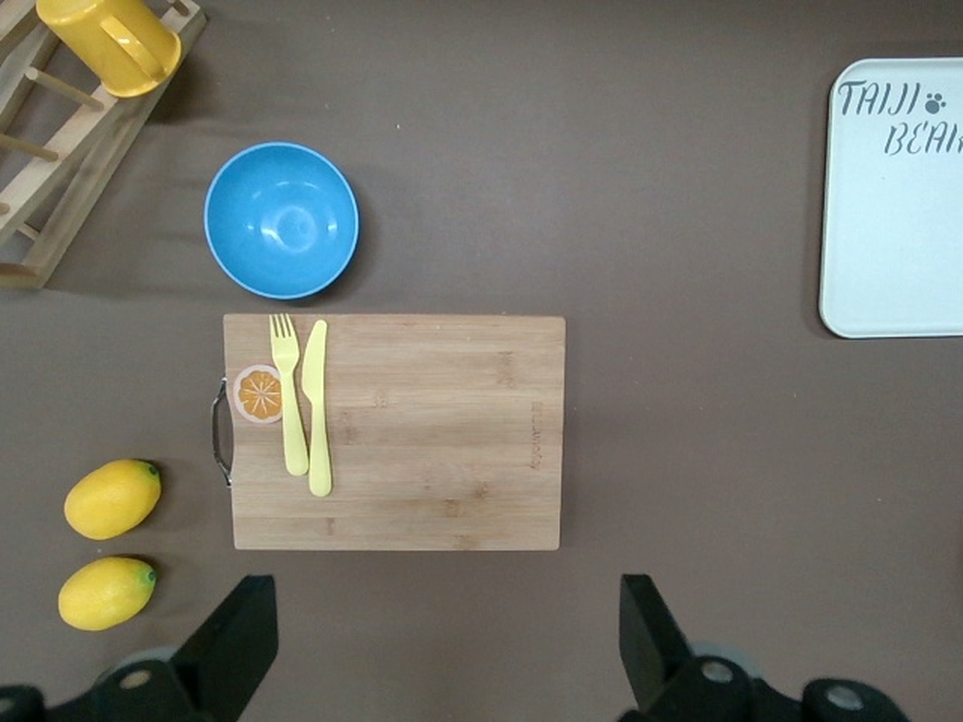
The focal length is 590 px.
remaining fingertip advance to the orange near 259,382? Looks like 15.7 in.
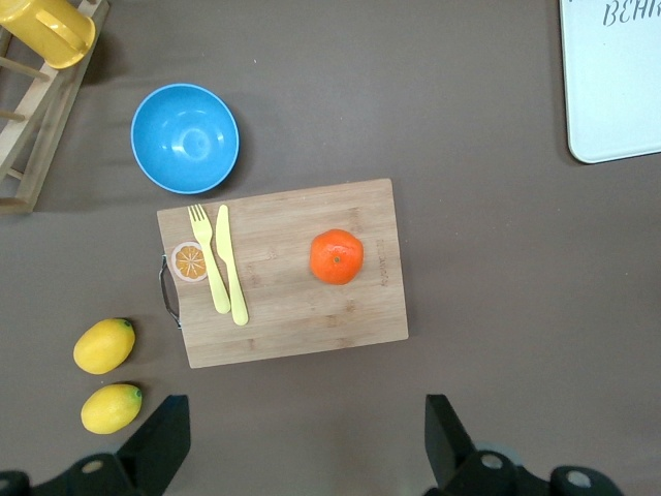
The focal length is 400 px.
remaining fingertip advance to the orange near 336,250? Looks like 13.9 in.
